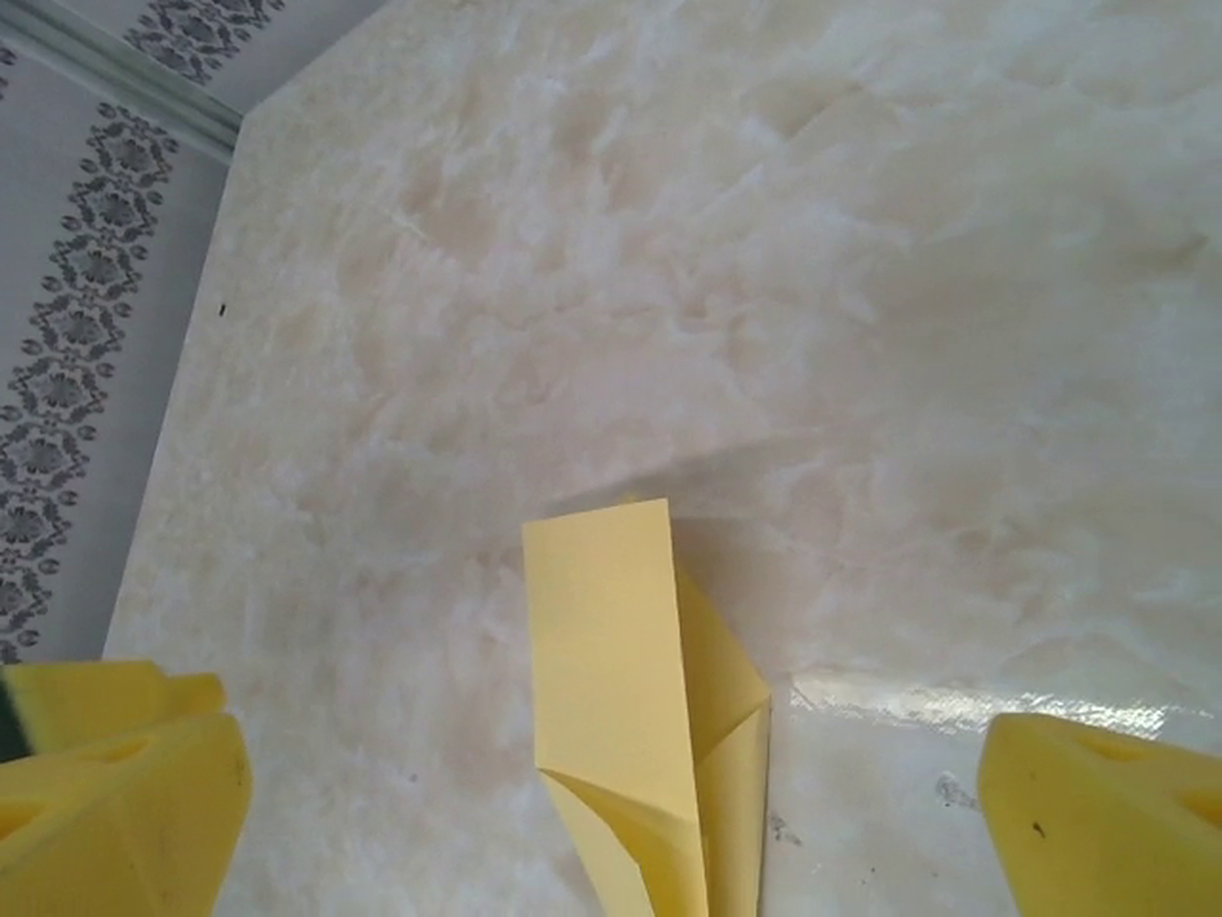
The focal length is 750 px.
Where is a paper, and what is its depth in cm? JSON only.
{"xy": [652, 698], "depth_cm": 22.6}
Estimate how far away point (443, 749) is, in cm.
31.8
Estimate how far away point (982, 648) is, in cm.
20.0
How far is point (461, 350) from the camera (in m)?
0.385
